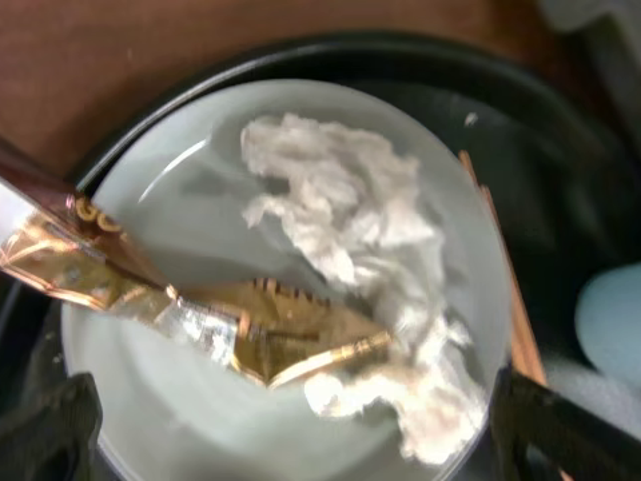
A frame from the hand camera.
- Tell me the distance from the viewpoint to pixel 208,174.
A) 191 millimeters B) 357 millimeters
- A) 191 millimeters
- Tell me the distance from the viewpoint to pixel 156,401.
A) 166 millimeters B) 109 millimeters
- A) 166 millimeters
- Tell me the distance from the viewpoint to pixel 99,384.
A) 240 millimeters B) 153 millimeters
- B) 153 millimeters
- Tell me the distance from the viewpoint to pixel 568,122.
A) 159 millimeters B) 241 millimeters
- B) 241 millimeters
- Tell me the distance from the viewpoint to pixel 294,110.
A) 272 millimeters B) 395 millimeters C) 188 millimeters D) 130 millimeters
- C) 188 millimeters
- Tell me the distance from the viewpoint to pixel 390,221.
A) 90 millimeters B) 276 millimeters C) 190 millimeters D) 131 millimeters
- C) 190 millimeters
